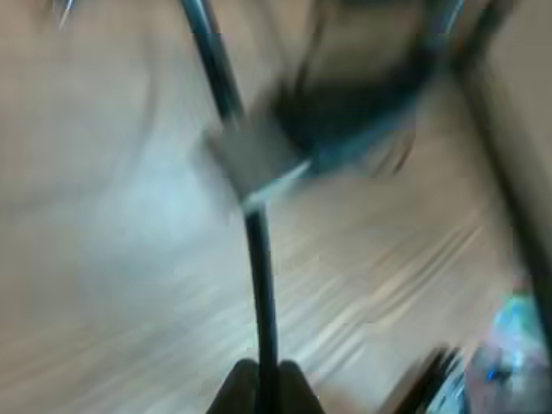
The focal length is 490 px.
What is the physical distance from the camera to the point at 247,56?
1.120 feet

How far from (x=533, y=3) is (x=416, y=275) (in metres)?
0.503

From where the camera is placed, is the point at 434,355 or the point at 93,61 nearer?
the point at 93,61

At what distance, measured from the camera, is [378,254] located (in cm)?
46.3

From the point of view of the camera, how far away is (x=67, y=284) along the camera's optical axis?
22.7 cm

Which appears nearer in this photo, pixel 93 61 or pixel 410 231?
pixel 93 61

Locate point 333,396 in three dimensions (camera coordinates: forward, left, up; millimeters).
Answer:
(387, -45, -150)

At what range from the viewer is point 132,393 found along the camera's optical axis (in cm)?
24.8

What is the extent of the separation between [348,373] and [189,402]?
17.1 cm

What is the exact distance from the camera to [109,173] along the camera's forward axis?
250 mm

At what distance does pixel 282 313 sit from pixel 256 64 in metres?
0.178

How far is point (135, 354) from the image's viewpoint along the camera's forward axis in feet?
0.824

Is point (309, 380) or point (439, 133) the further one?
point (439, 133)

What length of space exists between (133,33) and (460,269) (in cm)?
50.8

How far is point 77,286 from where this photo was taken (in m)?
0.231

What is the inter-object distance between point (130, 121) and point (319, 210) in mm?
180

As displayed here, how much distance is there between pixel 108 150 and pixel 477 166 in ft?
1.985

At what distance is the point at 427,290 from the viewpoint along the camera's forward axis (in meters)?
0.542

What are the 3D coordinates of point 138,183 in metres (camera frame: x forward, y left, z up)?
(0.263, 0.074, 0.013)

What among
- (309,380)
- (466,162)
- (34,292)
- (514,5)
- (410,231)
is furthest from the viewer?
(514,5)

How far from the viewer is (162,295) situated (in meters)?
0.268

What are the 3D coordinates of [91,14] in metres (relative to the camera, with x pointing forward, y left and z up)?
(0.250, 0.095, 0.099)

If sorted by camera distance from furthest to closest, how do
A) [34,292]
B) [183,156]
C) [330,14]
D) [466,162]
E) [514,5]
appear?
1. [514,5]
2. [466,162]
3. [330,14]
4. [183,156]
5. [34,292]
